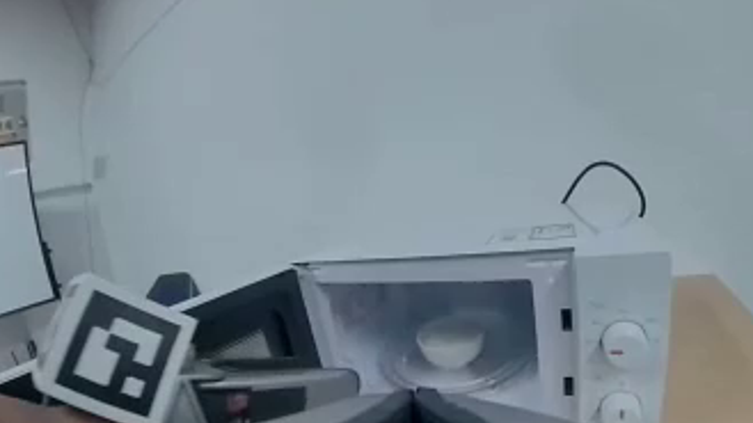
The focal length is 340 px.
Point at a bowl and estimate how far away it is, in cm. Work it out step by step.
Location: (454, 346)
Edges: (423, 352), (483, 332)
Span in the image = sqrt((483 - 423)**2 + (352 - 332)**2) = 63 px
True span ~ 8.8 cm
Depth = focal length * true span / span in the image = 340 * 8.8 / 63 = 47.5 cm
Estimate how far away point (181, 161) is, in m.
1.336
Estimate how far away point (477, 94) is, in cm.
82.6
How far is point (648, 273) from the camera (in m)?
0.242
